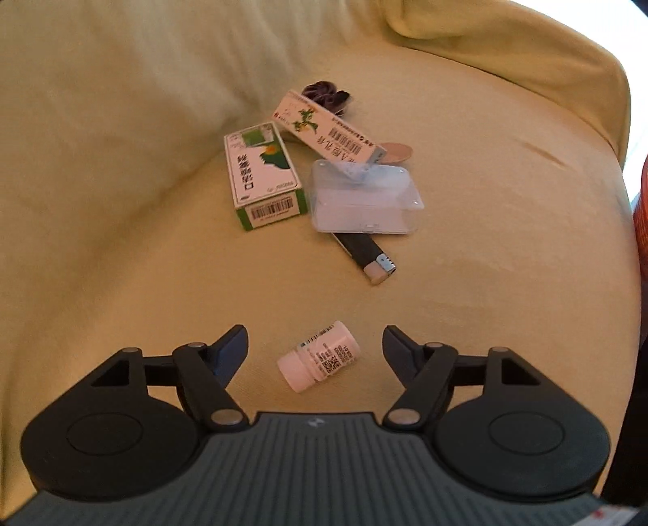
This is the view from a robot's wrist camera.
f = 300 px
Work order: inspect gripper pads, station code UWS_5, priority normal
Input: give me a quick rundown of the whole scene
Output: A wrist camera looks down at a seat covered in yellowish fabric, with black gripper fingers along the bottom edge. A small white bottle lies on its side between the fingers, and farther back there is a cluster with two printed cartons, a translucent plastic case, a dark scrunched item and a black-and-beige stick-like object. Bright light comes in at the top right, and part of something red and woven shows at the right edge.
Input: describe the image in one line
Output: A black two-fingered gripper is positioned over a yellowish fabric-covered seat with a small white bottle, cartons, a clear plastic case and other small items on it.
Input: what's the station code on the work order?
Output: UWS_5
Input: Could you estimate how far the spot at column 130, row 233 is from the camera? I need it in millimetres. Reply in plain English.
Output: The spot at column 130, row 233 sits 253 mm from the camera.
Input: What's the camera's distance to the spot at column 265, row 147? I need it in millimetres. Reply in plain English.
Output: The spot at column 265, row 147 lies at roughly 269 mm from the camera.
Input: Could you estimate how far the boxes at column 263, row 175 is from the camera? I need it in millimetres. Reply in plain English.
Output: The boxes at column 263, row 175 is at a depth of 248 mm.
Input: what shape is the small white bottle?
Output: Cylindrical
